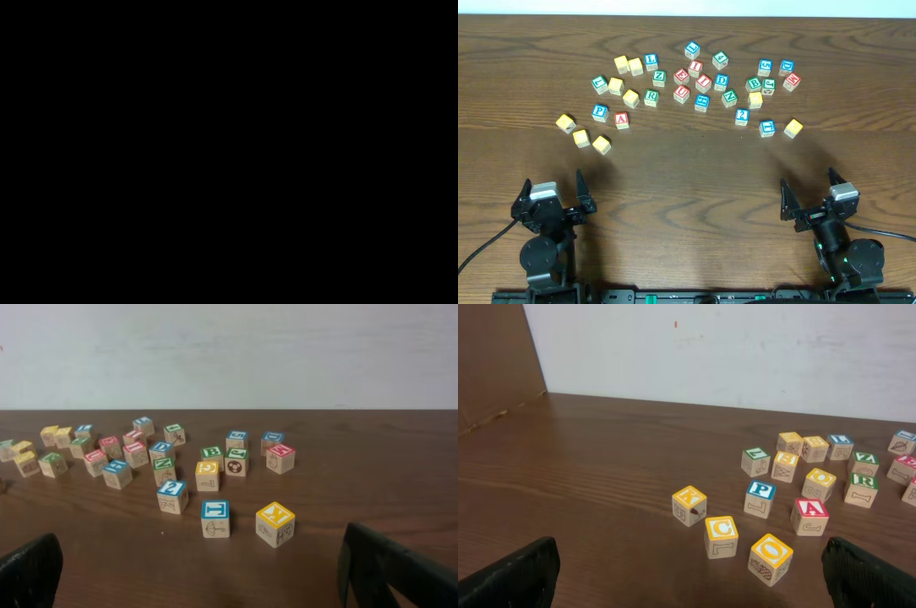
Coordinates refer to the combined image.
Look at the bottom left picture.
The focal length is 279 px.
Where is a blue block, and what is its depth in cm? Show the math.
Position in the image: (216, 514)
Endpoints: (215, 500), (215, 537)
Size in the image = 537 - 500 = 37 px
Physical size ~ 4.2 cm
Distance from the camera = focal length * physical size / size in the image = 279 * 4.2 / 37 = 31.7 cm
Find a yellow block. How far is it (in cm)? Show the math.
Position in the image: (275, 524)
Endpoints: (258, 511), (291, 537)
Size in the image = sqrt((291 - 258)**2 + (537 - 511)**2) = 42 px
Physical size ~ 4.5 cm
Distance from the camera = focal length * physical size / size in the image = 279 * 4.5 / 42 = 29.9 cm
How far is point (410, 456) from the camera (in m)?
0.409
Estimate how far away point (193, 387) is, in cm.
62.2
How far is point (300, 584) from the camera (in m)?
0.257
